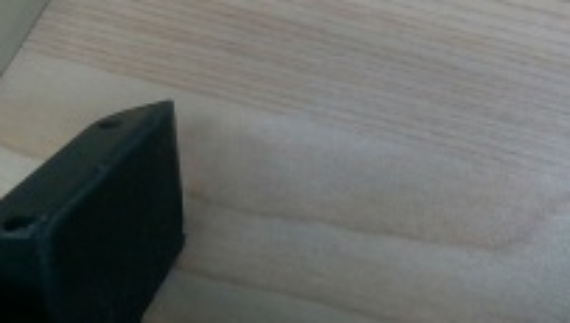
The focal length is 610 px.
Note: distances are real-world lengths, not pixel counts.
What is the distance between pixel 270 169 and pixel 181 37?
0.110 feet

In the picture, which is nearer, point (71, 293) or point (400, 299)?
point (71, 293)

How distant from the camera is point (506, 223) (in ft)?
0.318

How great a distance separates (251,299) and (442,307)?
2.9cm

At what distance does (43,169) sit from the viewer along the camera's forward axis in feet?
0.240

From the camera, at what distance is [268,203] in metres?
0.104

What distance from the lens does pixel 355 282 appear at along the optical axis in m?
0.097

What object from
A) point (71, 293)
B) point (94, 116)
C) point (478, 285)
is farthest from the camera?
point (94, 116)

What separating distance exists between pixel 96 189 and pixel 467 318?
57 millimetres

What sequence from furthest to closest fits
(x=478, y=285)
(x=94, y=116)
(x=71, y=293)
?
1. (x=94, y=116)
2. (x=478, y=285)
3. (x=71, y=293)

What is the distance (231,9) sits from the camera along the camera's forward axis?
0.121 metres

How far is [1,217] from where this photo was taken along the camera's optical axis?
65 mm

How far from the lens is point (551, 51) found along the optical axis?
0.355ft

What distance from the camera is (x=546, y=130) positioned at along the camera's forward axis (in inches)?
4.03

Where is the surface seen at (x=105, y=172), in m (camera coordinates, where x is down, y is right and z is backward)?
(0.001, -0.020, -0.072)

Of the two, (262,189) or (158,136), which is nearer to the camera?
(158,136)

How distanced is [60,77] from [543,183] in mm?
89

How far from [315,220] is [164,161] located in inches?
1.11

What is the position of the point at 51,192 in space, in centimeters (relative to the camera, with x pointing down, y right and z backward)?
(0.3, -2.4, -6.8)

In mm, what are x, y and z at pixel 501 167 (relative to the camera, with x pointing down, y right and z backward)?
(1, 37, -101)

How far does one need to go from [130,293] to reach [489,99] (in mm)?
67

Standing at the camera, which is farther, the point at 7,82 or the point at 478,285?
the point at 7,82

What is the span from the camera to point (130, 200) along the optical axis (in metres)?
0.077
